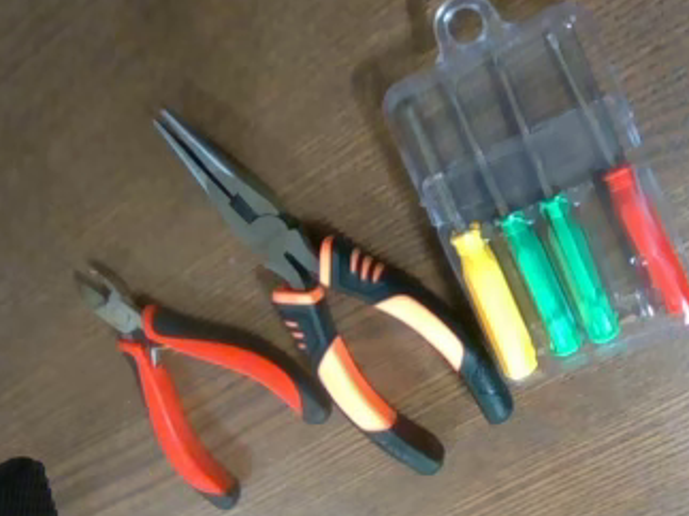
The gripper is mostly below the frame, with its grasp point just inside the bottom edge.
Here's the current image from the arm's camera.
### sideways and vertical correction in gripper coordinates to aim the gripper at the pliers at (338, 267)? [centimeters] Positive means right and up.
(-1.7, -4.0)

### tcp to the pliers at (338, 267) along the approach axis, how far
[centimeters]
14.9

